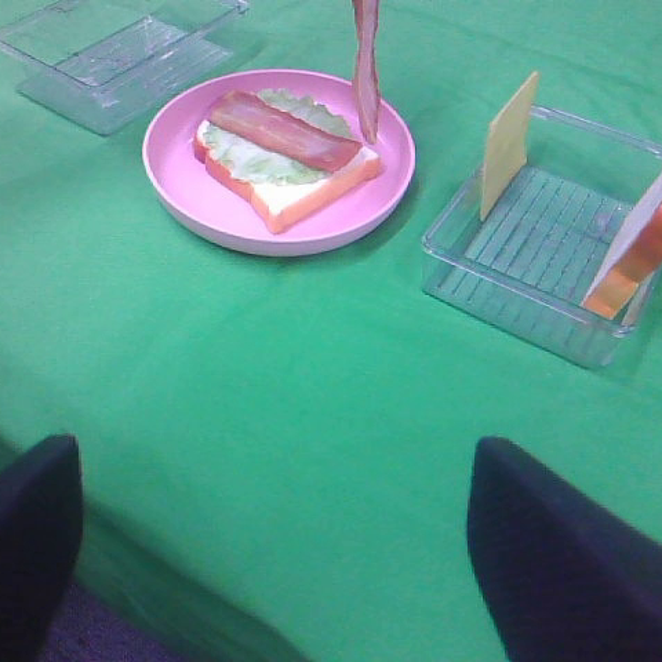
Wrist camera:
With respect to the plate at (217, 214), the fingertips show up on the right side of the frame.
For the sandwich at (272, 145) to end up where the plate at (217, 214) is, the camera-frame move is 4.0 centimeters left, 5.3 centimeters down and 1.4 centimeters back.
